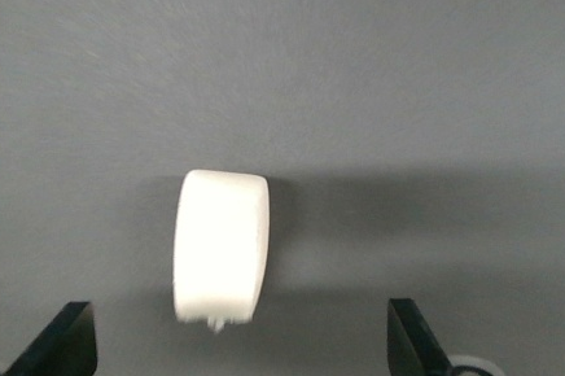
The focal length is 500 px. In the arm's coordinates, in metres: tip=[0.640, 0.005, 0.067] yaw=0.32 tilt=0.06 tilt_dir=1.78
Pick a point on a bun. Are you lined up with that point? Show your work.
Bun: pixel (223, 245)
Spot straight below the gripper: (248, 300)
Offset right in the picture ≈ -0.008 m
Offset up in the picture ≈ 0.023 m
Picture right, in the arm's axes = (cos(yaw), sin(yaw)) = (cos(0.32), sin(0.32)) = (0.949, 0.315)
Picture up, in the arm's axes = (-sin(yaw), cos(yaw)) = (-0.315, 0.949)
Move = offset right · picture right + offset up · picture up = -0.008 · (0.949, 0.315) + 0.023 · (-0.315, 0.949) = (-0.015, 0.019) m
Target = tip + move = (0.640, 0.005) + (-0.015, 0.019) = (0.625, 0.024) m
Distance to move = √((-0.015)² + 0.019²) = 0.024 m
Lined up (within 0.02 m)? 0.024 ≥ 0.02, so no
